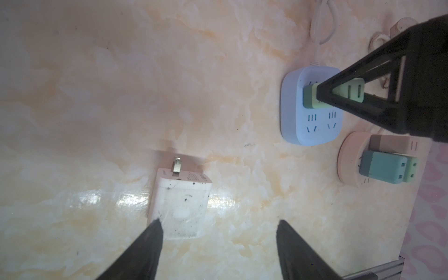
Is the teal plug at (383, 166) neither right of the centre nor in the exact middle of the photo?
No.
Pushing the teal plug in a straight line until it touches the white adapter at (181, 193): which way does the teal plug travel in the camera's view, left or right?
Left.
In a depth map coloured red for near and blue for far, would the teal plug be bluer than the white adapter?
Yes.
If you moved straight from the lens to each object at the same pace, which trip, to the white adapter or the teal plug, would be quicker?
The white adapter.
